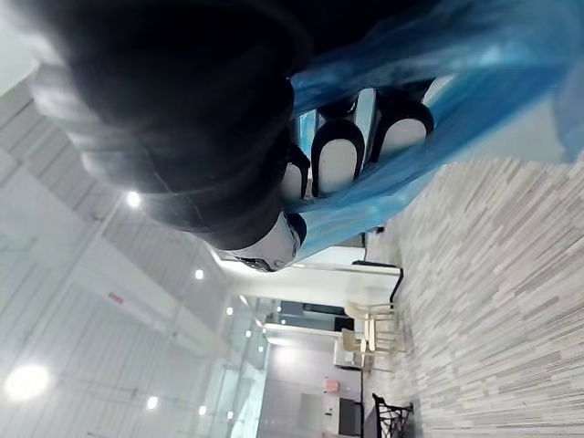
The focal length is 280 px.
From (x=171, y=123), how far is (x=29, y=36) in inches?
0.77

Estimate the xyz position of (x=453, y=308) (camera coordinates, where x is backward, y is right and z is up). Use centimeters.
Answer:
(-202.3, 125.2, -58.8)

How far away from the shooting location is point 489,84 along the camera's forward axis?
77 mm

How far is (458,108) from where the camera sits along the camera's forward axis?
8.9 cm

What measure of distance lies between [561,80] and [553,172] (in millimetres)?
1476

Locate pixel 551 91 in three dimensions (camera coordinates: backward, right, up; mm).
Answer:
(-74, 74, 38)

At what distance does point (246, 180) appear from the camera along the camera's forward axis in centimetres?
6.2

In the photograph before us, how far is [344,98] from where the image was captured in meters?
0.083

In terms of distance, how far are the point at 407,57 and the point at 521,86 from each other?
0.119 ft

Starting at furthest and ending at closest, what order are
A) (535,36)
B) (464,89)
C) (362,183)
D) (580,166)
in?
(580,166)
(362,183)
(464,89)
(535,36)

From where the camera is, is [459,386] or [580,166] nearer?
[580,166]

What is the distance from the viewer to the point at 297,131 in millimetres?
101

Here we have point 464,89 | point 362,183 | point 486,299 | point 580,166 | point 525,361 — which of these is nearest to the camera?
point 464,89

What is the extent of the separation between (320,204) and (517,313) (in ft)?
5.530

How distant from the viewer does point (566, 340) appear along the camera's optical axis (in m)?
1.016

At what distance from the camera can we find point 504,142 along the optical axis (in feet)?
0.408

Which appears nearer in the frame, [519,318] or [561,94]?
[561,94]

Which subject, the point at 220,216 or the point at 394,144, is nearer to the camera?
the point at 220,216

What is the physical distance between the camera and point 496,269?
4.945ft

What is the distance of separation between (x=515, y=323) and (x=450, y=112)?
67.62 inches

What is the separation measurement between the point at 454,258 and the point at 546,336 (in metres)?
0.970

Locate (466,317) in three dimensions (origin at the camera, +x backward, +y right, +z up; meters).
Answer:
(-1.821, 1.212, -0.585)

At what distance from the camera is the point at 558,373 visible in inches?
40.73
